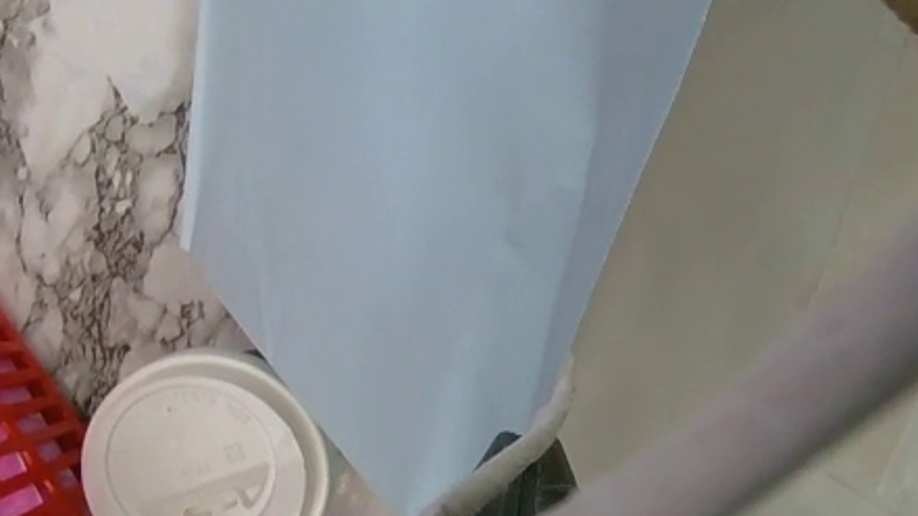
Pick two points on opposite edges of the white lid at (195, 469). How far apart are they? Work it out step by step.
Actual size ~ 8.7 cm
Opposite edges: (82, 469), (329, 469)
Size in pixels = 329 - 82 = 247 px
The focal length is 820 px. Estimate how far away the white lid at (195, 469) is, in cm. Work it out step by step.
Depth = focal length * actual size / size in pixels = 820 * 8.7 / 247 = 28.9 cm
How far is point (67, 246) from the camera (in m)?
0.386
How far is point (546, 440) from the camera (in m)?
0.138
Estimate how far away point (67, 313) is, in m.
0.391
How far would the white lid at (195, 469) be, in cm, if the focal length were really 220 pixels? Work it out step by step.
Depth = focal length * actual size / size in pixels = 220 * 8.7 / 247 = 7.7 cm
